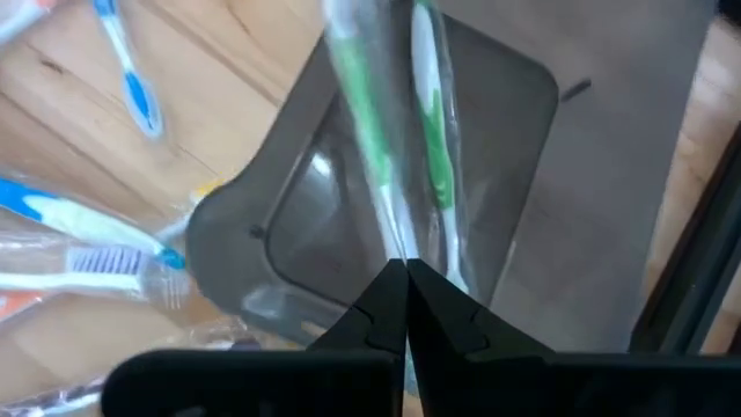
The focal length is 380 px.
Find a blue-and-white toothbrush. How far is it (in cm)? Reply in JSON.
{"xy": [73, 219], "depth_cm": 15.9}
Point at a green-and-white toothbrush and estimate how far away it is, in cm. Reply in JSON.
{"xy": [425, 64], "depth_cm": 19.2}
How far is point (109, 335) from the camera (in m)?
0.166
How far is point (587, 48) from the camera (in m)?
0.231
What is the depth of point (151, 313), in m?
0.170
